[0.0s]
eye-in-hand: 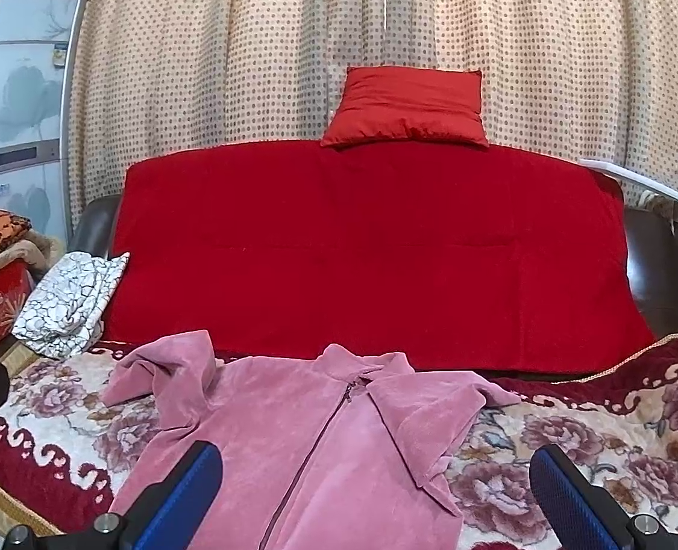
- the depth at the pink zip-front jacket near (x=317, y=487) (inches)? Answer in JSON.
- {"answer_in": 15.4}
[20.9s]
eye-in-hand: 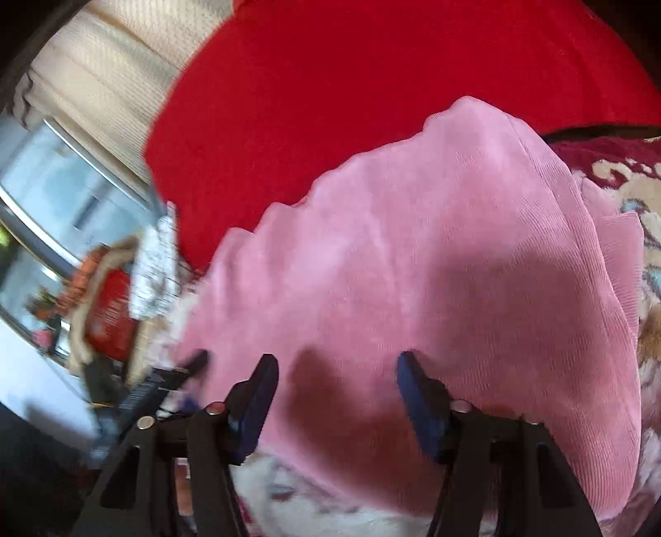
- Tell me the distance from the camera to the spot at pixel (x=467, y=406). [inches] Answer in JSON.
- {"answer_in": 2.9}
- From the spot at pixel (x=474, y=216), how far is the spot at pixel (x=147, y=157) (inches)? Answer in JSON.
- {"answer_in": 39.3}
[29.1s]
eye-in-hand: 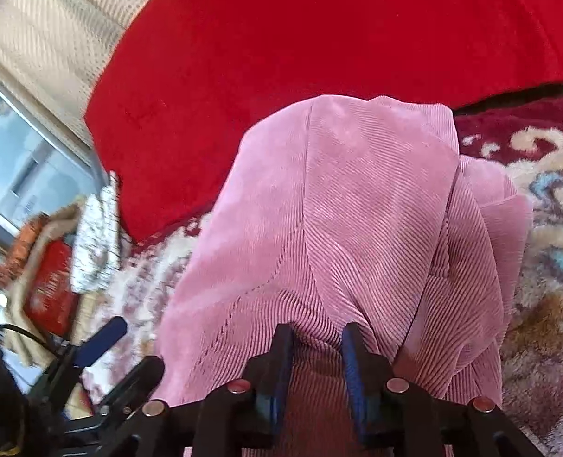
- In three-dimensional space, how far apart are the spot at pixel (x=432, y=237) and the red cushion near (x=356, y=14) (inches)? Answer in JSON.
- {"answer_in": 12.5}
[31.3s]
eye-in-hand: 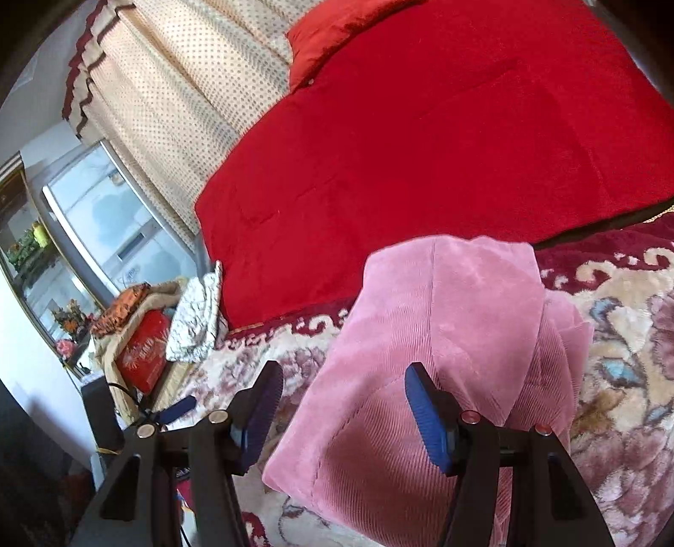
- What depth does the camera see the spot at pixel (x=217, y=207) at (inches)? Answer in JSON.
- {"answer_in": 31.5}
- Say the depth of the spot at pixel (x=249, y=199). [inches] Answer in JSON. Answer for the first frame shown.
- {"answer_in": 34.8}
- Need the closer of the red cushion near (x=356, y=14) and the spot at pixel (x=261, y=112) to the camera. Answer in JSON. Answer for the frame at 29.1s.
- {"answer": "red cushion near (x=356, y=14)"}
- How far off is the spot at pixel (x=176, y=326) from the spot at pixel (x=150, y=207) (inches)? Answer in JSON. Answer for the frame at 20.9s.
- {"answer_in": 35.5}
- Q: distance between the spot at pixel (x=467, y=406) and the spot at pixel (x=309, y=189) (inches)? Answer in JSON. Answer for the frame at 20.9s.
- {"answer_in": 15.1}
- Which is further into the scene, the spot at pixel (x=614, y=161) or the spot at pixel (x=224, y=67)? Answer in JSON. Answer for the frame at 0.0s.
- {"answer": "spot at pixel (x=224, y=67)"}
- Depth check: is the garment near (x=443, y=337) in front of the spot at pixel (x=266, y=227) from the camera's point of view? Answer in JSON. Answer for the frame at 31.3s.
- {"answer": true}
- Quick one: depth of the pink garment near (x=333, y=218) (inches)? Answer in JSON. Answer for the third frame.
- {"answer_in": 5.4}
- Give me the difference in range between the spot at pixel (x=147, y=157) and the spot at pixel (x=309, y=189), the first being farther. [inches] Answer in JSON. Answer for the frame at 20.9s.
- {"answer_in": 9.5}
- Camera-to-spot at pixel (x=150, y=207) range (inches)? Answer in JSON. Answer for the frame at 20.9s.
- {"answer_in": 39.5}
